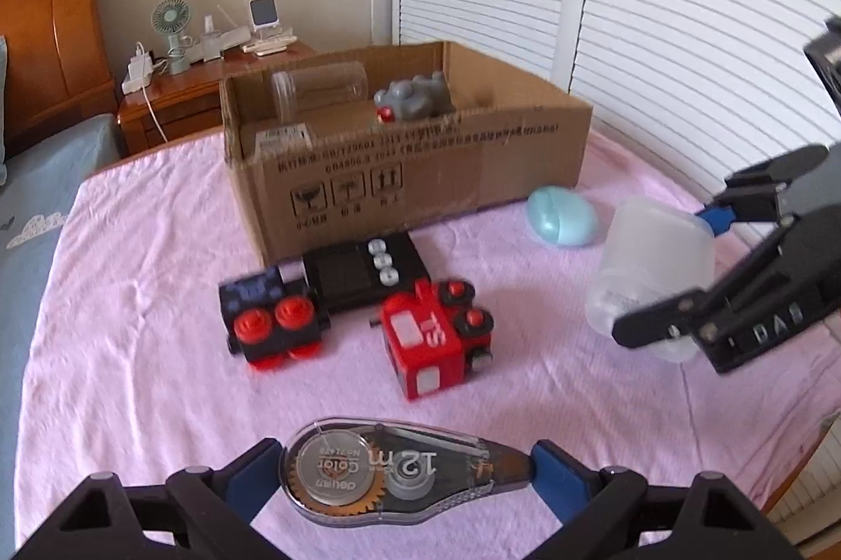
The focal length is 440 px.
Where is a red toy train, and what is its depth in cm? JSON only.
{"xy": [437, 337], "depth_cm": 19.7}
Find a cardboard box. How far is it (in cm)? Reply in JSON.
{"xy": [365, 177], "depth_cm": 24.5}
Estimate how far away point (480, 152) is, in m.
0.262
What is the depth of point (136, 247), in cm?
28.8
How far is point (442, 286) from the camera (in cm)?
21.8
